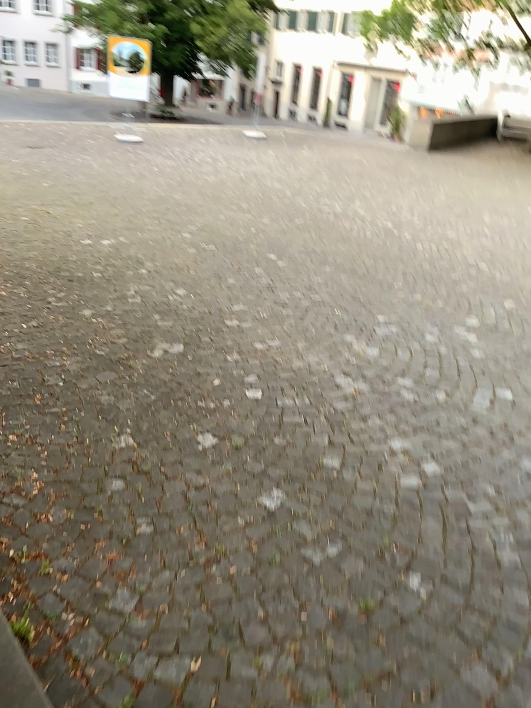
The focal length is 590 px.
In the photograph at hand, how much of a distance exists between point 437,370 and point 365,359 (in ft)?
1.52

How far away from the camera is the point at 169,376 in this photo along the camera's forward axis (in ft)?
11.5

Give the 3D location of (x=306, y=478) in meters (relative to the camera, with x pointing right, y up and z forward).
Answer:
(0.18, -0.58, 2.68)

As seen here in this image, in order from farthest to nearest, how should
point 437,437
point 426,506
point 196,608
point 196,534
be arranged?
point 437,437
point 426,506
point 196,534
point 196,608

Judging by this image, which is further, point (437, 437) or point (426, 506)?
point (437, 437)

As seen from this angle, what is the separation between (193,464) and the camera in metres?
2.73

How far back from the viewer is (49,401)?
3166mm

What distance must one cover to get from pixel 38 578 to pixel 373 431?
5.67ft

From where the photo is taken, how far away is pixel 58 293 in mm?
4637

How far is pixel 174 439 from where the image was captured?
2902 millimetres

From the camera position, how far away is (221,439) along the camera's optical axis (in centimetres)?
293

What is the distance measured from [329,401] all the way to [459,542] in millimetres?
1179

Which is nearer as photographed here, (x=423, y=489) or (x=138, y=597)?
(x=138, y=597)

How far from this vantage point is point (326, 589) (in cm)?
210

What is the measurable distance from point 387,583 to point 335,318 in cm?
268

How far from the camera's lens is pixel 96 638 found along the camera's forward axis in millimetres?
1861

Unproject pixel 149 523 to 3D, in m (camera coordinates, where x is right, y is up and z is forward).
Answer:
(-0.47, -0.69, 2.37)

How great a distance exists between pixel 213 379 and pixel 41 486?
1.24 meters

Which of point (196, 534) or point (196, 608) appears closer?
point (196, 608)

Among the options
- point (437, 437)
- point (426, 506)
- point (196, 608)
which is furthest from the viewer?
point (437, 437)

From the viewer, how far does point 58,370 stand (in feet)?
11.4

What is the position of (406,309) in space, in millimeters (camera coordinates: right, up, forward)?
(1162, 350, 4891)

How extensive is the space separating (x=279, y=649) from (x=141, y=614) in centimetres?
47
